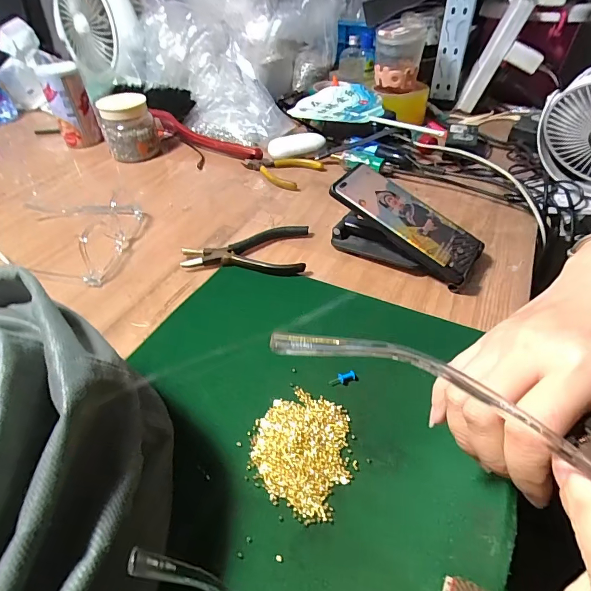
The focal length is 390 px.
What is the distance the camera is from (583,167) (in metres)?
0.49

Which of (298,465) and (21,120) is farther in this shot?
(21,120)

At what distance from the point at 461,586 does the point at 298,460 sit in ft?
0.37

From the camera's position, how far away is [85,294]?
1.336 ft

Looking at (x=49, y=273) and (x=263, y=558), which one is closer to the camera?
(x=263, y=558)

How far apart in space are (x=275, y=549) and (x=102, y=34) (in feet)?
3.32

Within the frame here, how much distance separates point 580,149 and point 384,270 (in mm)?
301

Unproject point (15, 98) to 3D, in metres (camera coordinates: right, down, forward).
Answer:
(-0.604, -0.424, 0.829)

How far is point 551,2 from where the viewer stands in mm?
671

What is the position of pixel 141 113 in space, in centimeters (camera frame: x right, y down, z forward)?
(-24.4, -29.0, 61.1)

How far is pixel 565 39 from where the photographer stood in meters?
0.70

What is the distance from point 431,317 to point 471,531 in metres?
0.18

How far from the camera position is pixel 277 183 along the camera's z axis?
55.4cm

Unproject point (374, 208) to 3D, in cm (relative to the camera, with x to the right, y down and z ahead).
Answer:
(8.0, -8.8, 39.1)

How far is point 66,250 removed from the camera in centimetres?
45.8

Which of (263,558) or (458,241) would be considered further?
(458,241)

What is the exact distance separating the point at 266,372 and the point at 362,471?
108 mm

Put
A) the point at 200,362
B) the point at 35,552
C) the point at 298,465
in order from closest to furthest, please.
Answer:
the point at 35,552
the point at 298,465
the point at 200,362

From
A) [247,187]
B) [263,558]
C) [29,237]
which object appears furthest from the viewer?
[247,187]

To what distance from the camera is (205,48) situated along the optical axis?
2.304 feet

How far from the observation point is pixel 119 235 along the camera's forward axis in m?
0.45

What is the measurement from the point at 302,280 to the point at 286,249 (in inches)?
2.30

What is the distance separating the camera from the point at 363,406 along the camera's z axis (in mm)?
299
